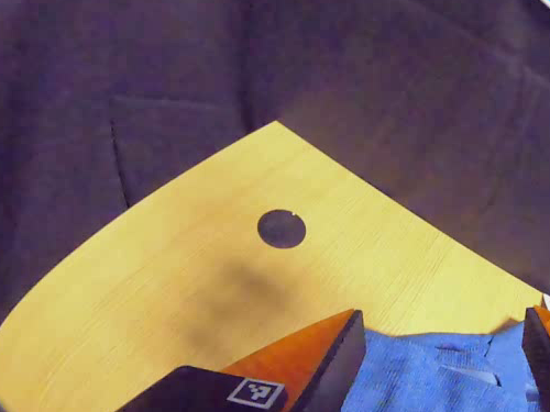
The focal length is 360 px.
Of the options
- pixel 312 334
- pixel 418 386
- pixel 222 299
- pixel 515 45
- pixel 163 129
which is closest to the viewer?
pixel 312 334

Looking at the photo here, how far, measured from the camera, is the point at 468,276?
38.5 centimetres

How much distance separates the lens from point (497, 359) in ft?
0.953

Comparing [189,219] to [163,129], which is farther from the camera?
[163,129]

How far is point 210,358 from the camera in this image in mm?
305

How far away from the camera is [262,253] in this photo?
394 millimetres

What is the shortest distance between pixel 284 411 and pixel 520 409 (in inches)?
13.22

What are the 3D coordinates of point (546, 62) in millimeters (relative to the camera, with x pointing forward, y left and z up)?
(209, -215, 147)

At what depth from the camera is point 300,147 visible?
527 mm

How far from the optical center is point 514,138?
0.280 metres

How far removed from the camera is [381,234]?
1.393 ft

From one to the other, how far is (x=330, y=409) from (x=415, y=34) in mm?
350

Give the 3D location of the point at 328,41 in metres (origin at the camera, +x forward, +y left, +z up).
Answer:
(0.376, -0.045, 0.219)

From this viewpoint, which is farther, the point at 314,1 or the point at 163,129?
the point at 163,129

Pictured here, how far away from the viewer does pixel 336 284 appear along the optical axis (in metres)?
0.371

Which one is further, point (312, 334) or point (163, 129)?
point (163, 129)

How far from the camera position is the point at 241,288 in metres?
0.361

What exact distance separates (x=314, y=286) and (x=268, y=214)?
115 millimetres

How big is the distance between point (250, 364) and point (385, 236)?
343mm

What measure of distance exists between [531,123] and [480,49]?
0.097 metres

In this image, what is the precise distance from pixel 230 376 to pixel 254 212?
339 mm

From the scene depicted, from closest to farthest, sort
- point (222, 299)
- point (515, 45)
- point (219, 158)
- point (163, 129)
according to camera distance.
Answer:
1. point (515, 45)
2. point (222, 299)
3. point (219, 158)
4. point (163, 129)

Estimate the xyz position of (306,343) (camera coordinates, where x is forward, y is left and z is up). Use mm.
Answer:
(128, -8, -59)
